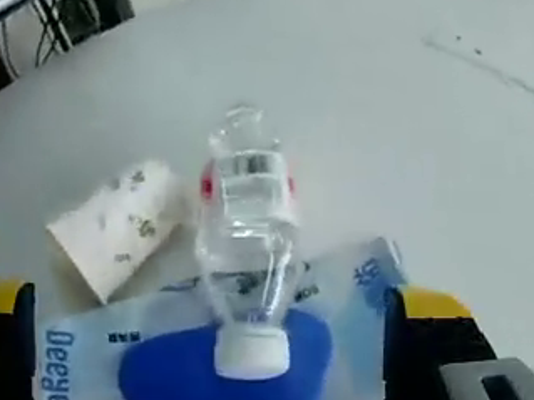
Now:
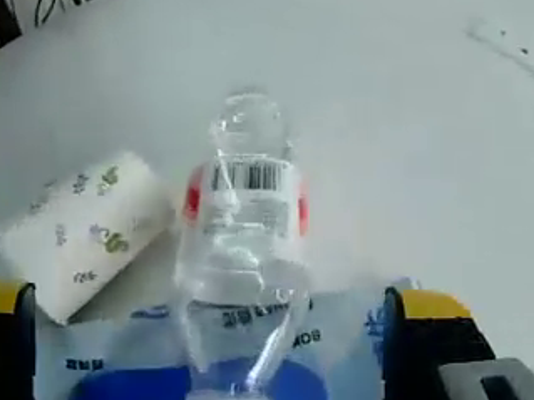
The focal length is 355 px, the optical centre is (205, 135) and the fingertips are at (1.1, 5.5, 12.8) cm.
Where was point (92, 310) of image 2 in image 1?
[126, 291]
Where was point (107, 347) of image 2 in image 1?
[143, 319]
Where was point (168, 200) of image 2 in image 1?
[184, 194]
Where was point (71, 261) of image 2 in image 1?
[111, 244]
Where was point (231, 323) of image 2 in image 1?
[245, 289]
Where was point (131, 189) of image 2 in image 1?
[156, 185]
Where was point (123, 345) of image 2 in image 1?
[156, 316]
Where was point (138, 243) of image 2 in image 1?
[162, 231]
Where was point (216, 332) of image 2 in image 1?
[235, 295]
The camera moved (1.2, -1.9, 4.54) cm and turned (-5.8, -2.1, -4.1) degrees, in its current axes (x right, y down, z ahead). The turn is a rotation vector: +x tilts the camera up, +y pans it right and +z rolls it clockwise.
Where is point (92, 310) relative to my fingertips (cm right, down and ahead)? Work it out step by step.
In image 1: (126, 291)
Lens distortion: too large to triangulate
Depth by eye ≈ 17.0 cm
Right of the camera ≈ -6.2 cm
Down from the camera ≈ 9.6 cm
From the fingertips = (right, down, depth) − fingertips = (-6.2, 9.6, 17.0) − (1.1, 5.5, 12.8) = (-7.3, 4.1, 4.2) cm
Between the fingers? no
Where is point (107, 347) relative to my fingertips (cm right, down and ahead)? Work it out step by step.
In image 1: (143, 319)
Lens distortion: too large to triangulate
Depth by eye ≈ 14.4 cm
Right of the camera ≈ -4.7 cm
Down from the camera ≈ 10.2 cm
From the fingertips = (right, down, depth) − fingertips = (-4.7, 10.2, 14.4) − (1.1, 5.5, 12.8) = (-5.8, 4.7, 1.6) cm
Between the fingers? no
